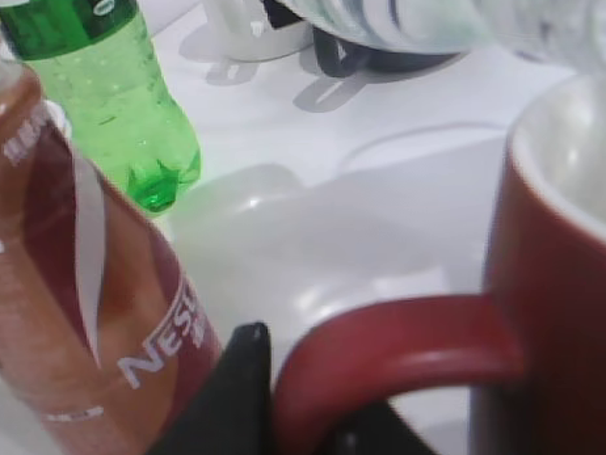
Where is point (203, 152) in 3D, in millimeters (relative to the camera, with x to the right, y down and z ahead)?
(-56, -42, 362)

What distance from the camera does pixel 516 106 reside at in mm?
321

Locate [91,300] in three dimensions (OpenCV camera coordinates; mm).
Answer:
(-51, 18, 154)

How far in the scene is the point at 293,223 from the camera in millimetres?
293

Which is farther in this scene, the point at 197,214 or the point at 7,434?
the point at 197,214

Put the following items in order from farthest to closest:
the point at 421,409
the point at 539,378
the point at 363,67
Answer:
the point at 363,67
the point at 421,409
the point at 539,378

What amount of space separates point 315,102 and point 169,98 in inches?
3.59

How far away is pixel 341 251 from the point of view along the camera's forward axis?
10.67 inches

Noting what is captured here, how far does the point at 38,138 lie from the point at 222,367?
0.076 m

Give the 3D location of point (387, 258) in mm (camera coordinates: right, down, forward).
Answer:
(34, 13, 262)

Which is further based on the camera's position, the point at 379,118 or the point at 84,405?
the point at 379,118

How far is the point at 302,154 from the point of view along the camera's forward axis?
0.336 m

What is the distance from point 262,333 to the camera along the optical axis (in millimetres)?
114

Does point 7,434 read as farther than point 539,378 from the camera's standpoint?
Yes

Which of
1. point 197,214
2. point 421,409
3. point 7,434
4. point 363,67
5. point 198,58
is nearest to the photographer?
point 421,409

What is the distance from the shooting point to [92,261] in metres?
0.153

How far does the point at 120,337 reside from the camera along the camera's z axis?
160 millimetres

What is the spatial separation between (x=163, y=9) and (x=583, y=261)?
538mm

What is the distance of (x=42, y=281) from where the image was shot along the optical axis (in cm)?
14.8

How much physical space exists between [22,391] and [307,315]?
0.364 feet

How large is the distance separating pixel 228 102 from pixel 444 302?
336 mm

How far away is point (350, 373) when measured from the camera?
7.8 centimetres
